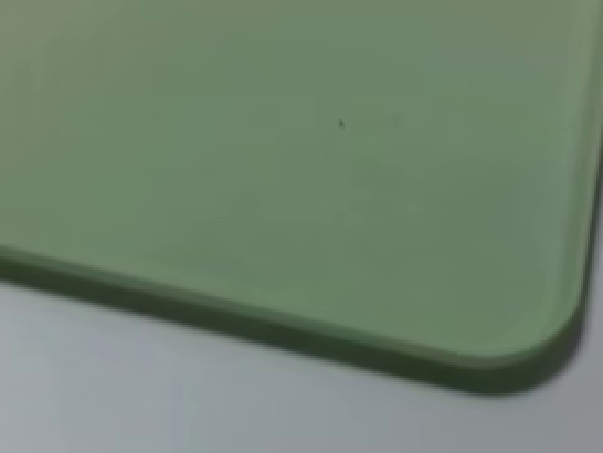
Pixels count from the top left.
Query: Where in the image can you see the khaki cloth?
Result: not in view
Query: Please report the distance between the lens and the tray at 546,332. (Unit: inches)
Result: 15.9
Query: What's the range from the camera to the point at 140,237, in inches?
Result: 16.4
